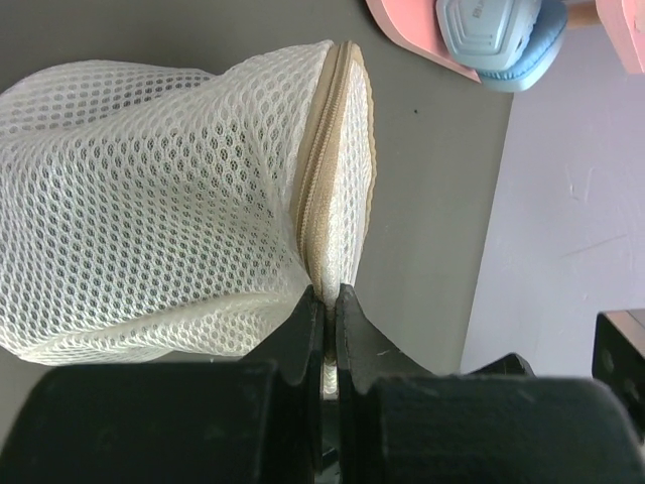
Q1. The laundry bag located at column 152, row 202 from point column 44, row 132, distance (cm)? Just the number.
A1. 6.5

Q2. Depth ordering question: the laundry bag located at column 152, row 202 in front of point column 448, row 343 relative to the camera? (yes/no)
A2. yes

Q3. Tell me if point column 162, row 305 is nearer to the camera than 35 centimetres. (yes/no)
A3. yes

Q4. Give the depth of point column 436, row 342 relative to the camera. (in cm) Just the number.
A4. 62.7

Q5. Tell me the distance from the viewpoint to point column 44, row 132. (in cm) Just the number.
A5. 16.8

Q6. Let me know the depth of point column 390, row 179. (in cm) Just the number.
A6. 43.9

